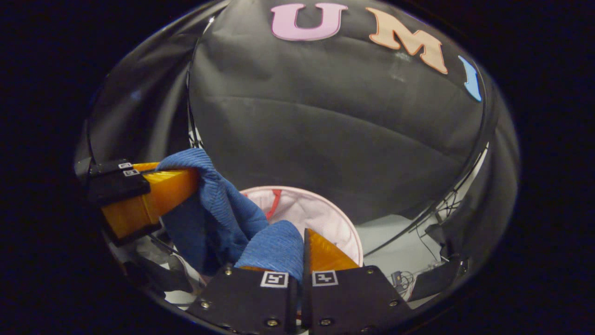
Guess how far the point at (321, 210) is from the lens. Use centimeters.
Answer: 40.5
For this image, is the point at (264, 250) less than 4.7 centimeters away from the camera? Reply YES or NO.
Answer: NO
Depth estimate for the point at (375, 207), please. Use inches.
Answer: 26.7
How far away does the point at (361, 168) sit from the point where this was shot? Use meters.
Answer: 0.543
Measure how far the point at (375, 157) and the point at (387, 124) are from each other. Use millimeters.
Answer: 147
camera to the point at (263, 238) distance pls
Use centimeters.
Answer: 10.9
